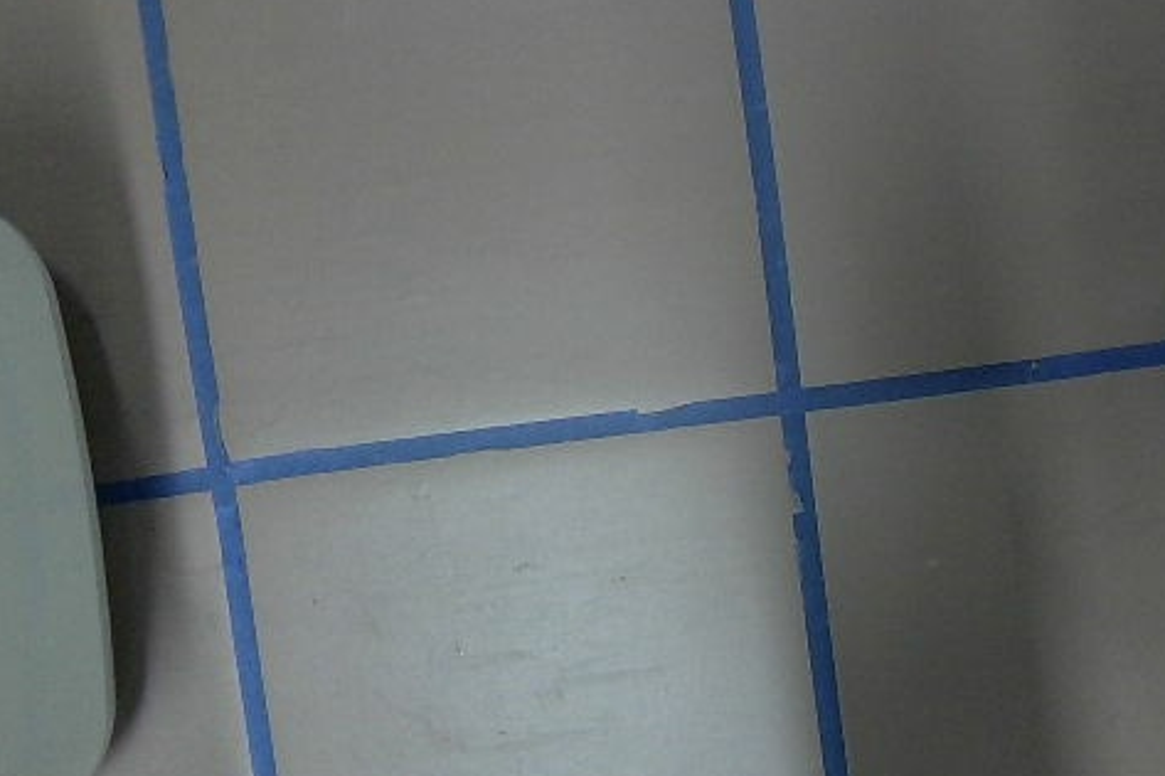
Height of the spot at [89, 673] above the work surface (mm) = 34
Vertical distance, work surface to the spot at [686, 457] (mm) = 0
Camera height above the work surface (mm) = 470
